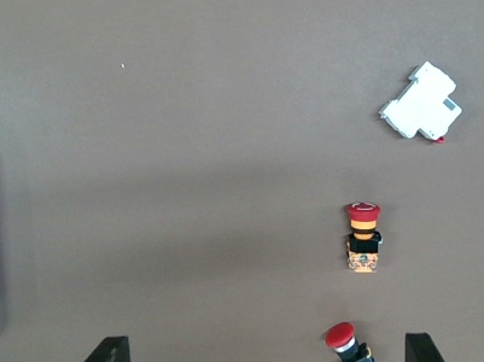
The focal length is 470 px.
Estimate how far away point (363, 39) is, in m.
0.537
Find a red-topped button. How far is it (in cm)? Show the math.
Pixel: (339, 334)
Endpoints: (329, 346), (351, 324)
Apparent size = √((351 − 329)² + (346 − 324)²) = 31 px
Real size ≈ 3.6 cm
Depth = focal length × real size ÷ apparent size = 470 × 3.6 ÷ 31 = 54.6 cm
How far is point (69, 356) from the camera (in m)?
0.593
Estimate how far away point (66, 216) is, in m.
0.570
